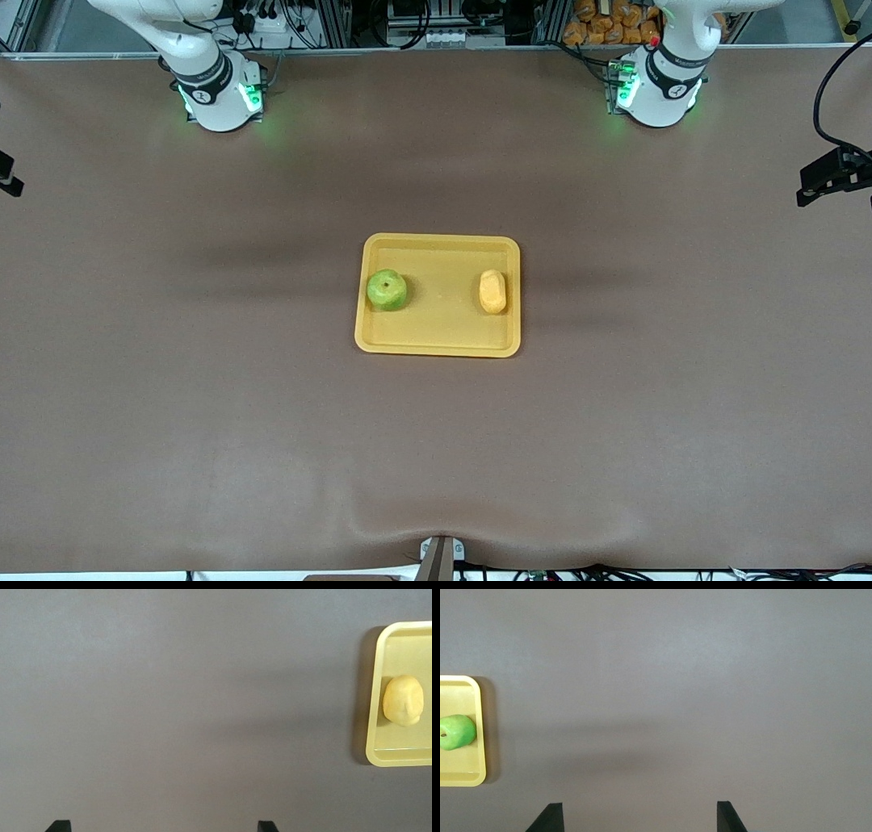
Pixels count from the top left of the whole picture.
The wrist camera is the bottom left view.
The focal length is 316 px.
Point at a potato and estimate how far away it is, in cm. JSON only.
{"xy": [402, 699], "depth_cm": 54.0}
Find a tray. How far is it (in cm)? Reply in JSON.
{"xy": [372, 699], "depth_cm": 56.3}
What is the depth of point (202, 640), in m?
0.567
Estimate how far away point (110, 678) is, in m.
0.586
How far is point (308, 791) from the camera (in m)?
0.627
